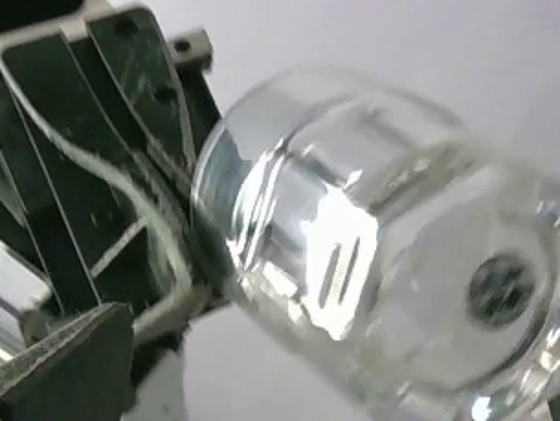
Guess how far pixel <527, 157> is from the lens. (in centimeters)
65.5 centimeters.
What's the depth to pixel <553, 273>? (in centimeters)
9.6 centimeters.
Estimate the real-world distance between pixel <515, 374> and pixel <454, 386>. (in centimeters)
0.9 centimeters.
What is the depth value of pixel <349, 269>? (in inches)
4.0 inches.
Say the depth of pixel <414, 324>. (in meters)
0.098 meters.
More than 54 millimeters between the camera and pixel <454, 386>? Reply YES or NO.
YES.
